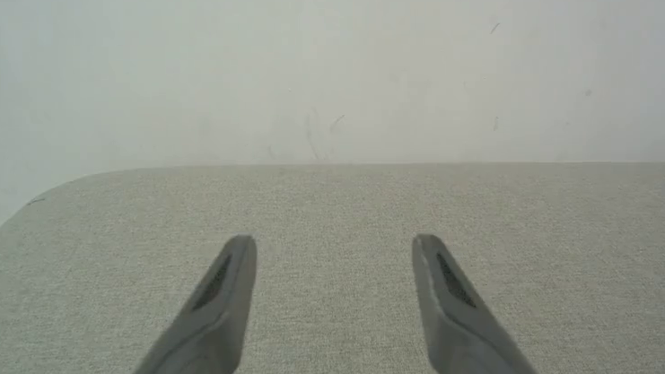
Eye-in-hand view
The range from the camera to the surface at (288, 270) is 31 centimeters.
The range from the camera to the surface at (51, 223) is 39 centimeters.
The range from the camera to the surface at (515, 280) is 29 centimeters.
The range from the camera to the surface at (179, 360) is 7 centimeters.
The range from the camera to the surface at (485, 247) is 32 centimeters.
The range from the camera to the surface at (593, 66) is 59 centimeters.
